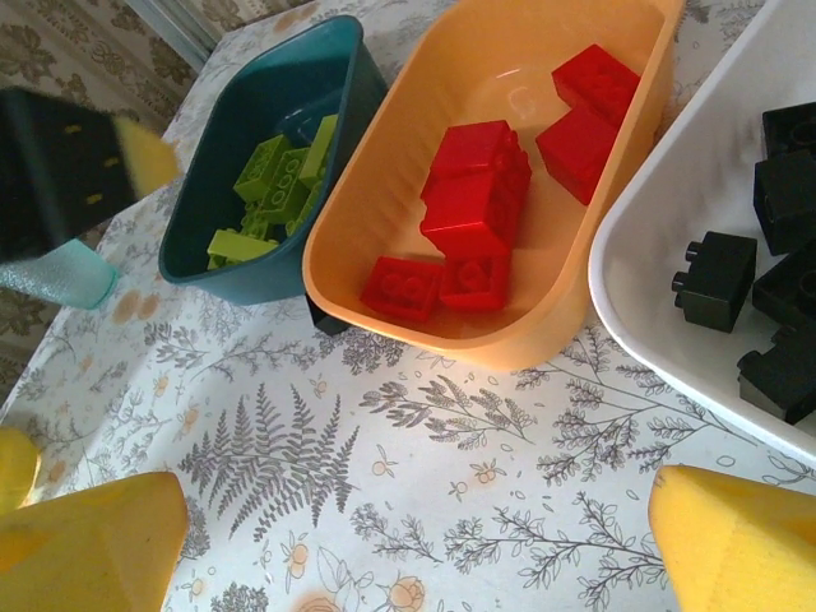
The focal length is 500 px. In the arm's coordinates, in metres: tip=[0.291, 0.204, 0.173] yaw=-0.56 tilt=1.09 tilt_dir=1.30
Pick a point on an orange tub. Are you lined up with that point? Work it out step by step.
Orange tub: at (536, 338)
Going straight down, the gripper lands at: (599, 563)
Offset right in the image ≈ 0.001 m
Offset up in the image ≈ 0.085 m
Image right, in the arm's axes = (cos(yaw), sin(yaw)) = (cos(-0.56), sin(-0.56)) = (0.847, -0.531)
Image up, in the arm's axes = (-sin(yaw), cos(yaw)) = (0.531, 0.847)
Move = offset right × image right + offset up × image up = 0.001 × (0.847, -0.531) + 0.085 × (0.531, 0.847) = (0.046, 0.071) m
Goal = tip + move = (0.291, 0.204) + (0.046, 0.071) = (0.337, 0.275) m
Distance to move = √(0.046² + 0.071²) = 0.085 m
Lined up (within 0.02 m)? 0.085 ≥ 0.02, so no
